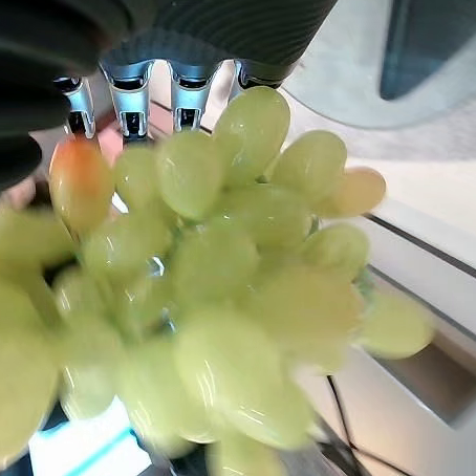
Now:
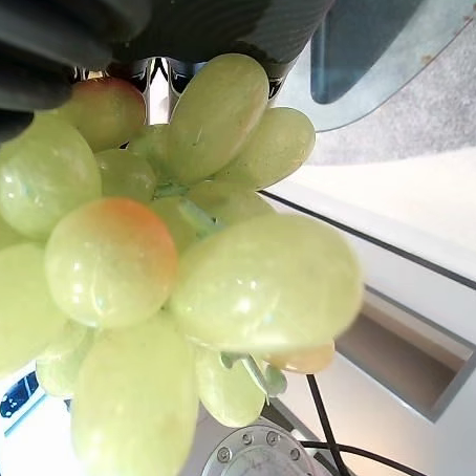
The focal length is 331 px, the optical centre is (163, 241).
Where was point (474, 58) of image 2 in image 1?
out of view
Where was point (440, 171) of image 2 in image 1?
out of view
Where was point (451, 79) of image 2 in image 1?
out of view
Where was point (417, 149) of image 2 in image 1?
out of view
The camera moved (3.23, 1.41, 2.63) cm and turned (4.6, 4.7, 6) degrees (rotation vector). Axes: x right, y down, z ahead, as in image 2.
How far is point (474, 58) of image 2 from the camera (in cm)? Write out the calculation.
Same point in image 1: out of view, so can't triangulate
Depth: about 74.2 cm
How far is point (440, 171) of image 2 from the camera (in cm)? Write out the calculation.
Same point in image 1: out of view, so can't triangulate
Depth: about 100.2 cm
